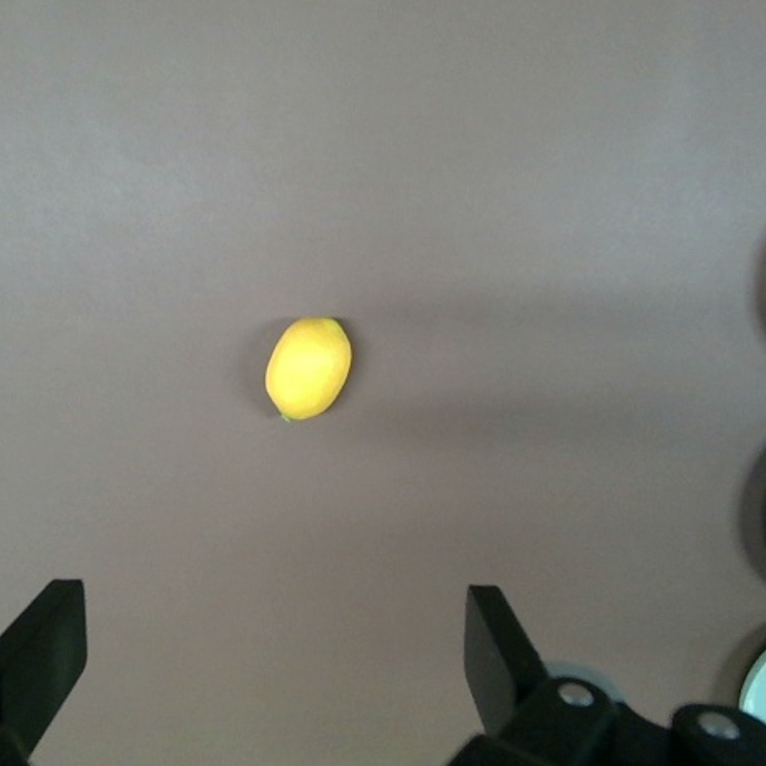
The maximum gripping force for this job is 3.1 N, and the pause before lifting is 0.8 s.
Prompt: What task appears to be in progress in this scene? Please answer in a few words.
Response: Possibly picking up a lemon

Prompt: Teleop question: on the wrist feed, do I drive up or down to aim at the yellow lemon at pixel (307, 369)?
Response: Up.

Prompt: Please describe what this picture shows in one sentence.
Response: A yellow lemon rests on a plain grey surface, with the black fingers of a gripper visible along the bottom edge and partly visible objects at the right edge.

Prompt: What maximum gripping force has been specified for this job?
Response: The maximum gripping force specified for this job is 3.1 N.

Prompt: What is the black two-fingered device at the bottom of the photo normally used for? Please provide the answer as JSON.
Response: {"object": "gripper", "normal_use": "grasping and holding objects"}

